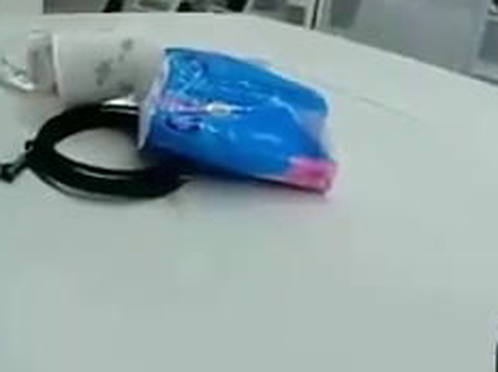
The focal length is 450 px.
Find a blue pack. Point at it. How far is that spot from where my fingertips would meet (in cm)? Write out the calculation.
Where the fingertips would meet: at (256, 310), depth ≈ 12.8 cm
Blue pack: at (225, 114), depth ≈ 30.4 cm
Forward = object depth − fingertip depth = 30.4 − 12.8 = 17.6 cm
Right of the fingertips ≈ -0.7 cm
Down from the fingertips ≈ -6.3 cm
Distance = √(forward² + right² + down²) = √(17.6² + (-0.7)² + (-6.3)²) = 18.7 cm
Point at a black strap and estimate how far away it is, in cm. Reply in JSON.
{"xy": [163, 178], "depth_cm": 28.7}
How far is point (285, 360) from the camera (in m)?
0.171
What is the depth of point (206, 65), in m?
0.331
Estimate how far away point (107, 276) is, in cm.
20.5
